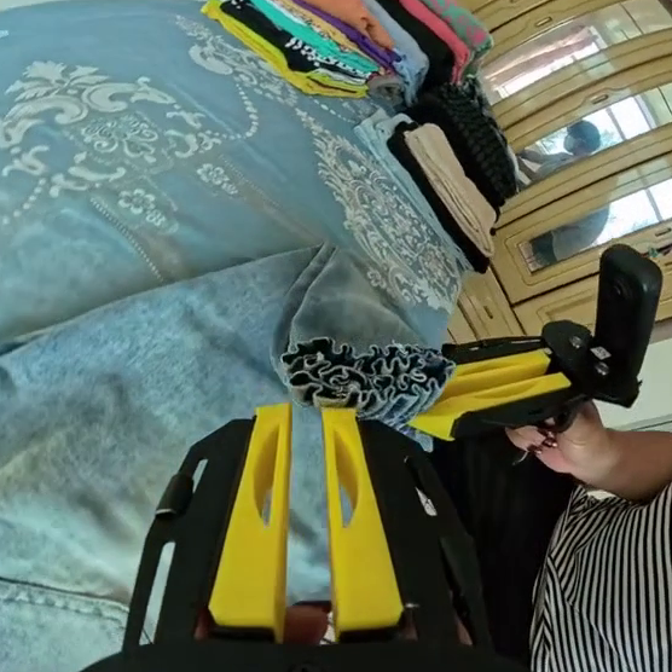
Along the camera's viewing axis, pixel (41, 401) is 20.4 cm out.
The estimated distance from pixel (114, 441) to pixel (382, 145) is 88.6 cm.
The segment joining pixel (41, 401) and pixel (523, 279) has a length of 213.2 cm.
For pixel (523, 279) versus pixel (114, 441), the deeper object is pixel (523, 279).
